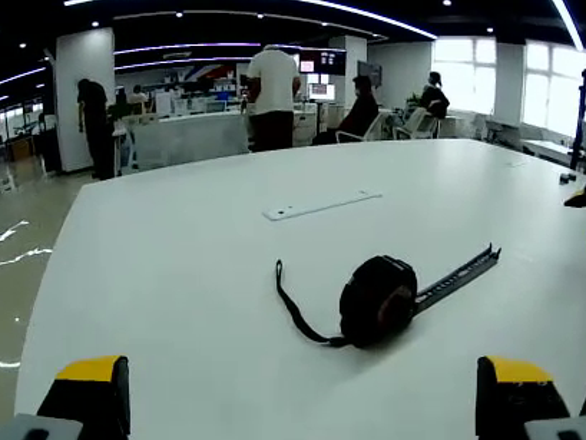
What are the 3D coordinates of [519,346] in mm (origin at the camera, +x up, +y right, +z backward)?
(-148, 261, -255)

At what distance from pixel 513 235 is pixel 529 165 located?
1150 millimetres

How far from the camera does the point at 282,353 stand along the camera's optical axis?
0.29 meters

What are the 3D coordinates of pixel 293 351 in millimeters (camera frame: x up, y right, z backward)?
(-136, -2, -291)

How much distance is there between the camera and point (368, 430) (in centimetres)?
20.1

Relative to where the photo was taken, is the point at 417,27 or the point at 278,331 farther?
the point at 417,27

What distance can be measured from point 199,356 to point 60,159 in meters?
5.95

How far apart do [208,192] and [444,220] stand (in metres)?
0.57

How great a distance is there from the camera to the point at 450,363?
0.26m

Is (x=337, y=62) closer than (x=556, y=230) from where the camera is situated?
No

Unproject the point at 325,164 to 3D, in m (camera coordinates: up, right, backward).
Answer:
(0.191, 0.111, -1.015)

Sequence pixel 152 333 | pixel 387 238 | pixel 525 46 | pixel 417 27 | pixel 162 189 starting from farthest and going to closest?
1. pixel 417 27
2. pixel 525 46
3. pixel 162 189
4. pixel 387 238
5. pixel 152 333

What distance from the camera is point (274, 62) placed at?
283.9 centimetres

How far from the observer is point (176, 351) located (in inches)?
11.20

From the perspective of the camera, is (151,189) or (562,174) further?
(562,174)

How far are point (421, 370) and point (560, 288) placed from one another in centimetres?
31.7

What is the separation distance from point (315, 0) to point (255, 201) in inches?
183.58

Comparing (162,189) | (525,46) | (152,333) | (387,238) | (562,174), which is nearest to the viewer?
(152,333)

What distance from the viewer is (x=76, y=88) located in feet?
13.16

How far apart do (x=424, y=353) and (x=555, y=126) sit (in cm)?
577.7

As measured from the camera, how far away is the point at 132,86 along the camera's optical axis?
5.61 m

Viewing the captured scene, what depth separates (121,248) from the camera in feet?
1.60

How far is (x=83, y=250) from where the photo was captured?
47.7 cm
